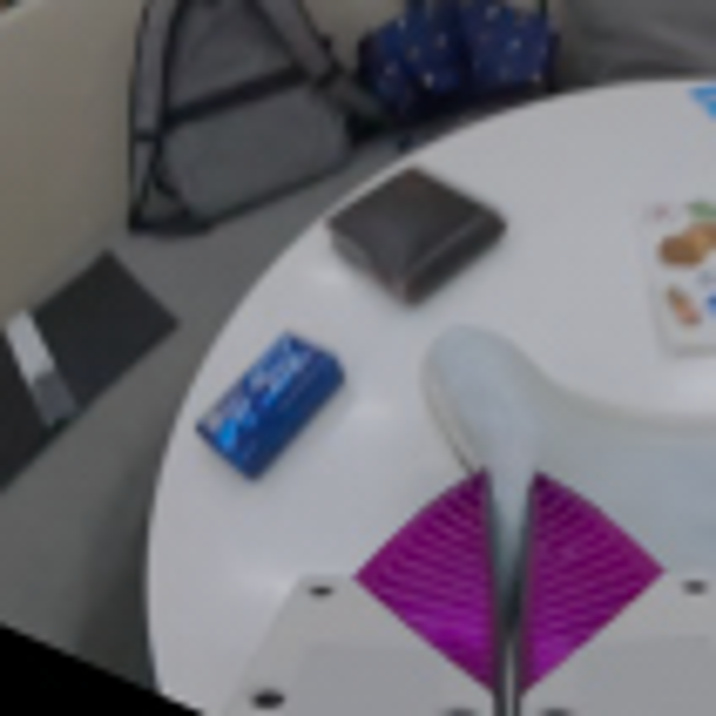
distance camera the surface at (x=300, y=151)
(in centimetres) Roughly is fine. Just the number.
97

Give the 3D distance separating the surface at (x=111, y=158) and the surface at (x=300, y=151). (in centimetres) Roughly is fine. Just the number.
40

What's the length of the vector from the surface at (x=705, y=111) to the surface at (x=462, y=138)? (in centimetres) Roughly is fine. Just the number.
24

